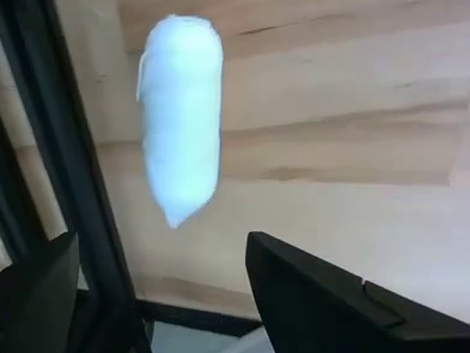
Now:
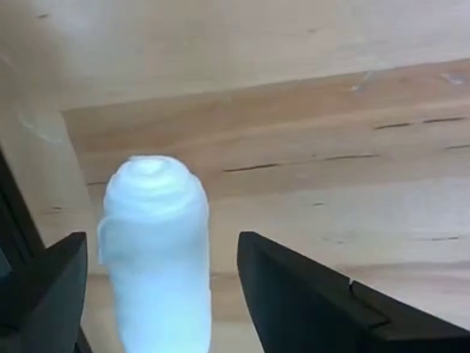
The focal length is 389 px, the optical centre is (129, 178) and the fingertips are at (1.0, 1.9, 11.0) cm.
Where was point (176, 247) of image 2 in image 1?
[196, 76]
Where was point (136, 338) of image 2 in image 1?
[160, 161]
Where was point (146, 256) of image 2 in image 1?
[174, 86]
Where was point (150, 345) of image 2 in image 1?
[171, 169]
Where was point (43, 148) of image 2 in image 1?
[95, 22]
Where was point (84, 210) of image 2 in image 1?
[122, 77]
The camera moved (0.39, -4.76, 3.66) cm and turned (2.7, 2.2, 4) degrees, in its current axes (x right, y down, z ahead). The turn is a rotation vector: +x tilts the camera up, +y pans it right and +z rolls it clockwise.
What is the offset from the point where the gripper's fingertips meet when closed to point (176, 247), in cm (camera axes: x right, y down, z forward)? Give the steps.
Match in image 1: (196, 76)
Lens distortion: small
Without the rotation = (196, 76) rotated by (-2.7, -2.2, -4) degrees = (174, 92)
Disparity in y = 92 - 247 = -155 px
Pixels from centre = 92 - 178 = -86 px
Depth = (focal length * move down - pixels from centre * move ahead) / disparity = (389 * (-4.76) - (-86) * 3.66) / (-155) = (-1851.64 - (-314.76)) / (-155) = -1536.88 / (-155) = 9.9 cm
Right of the camera = (x - centre x) * depth / focal length = (176 - 129) * 9.9 / 389 = 1.2 cm
Down from the camera = (y - centre y) * depth / focal length = (247 - 178) * 9.9 / 389 = 1.8 cm
From the fingertips = (right, down, depth) - fingertips = (1.2, 1.8, 9.9) - (1.0, 1.9, 11.0) = (0.2, -0.1, -1.1) cm
Would the fingertips close on that exact spot? yes
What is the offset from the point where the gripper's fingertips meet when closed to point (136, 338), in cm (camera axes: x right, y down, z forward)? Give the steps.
Match in image 1: (160, 161)
Lens distortion: small
Without the rotation = (160, 161) rotated by (-2.7, -2.2, -4) degrees = (144, 178)
Disparity in y = 178 - 338 = -160 px
Pixels from centre = 178 - 178 = 0 px
Depth = (focal length * move down - pixels from centre * move ahead) / disparity = (389 * (-4.76) - 0 * 3.66) / (-160) = (-1851.64 - 0) / (-160) = -1851.64 / (-160) = 11.6 cm
Right of the camera = (x - centre x) * depth / focal length = (136 - 129) * 11.6 / 389 = 0.2 cm
Down from the camera = (y - centre y) * depth / focal length = (338 - 178) * 11.6 / 389 = 4.8 cm
From the fingertips = (right, down, depth) - fingertips = (0.2, 4.8, 11.6) - (1.0, 1.9, 11.0) = (-0.8, 2.9, 0.6) cm
Would the fingertips close on that exact spot? no
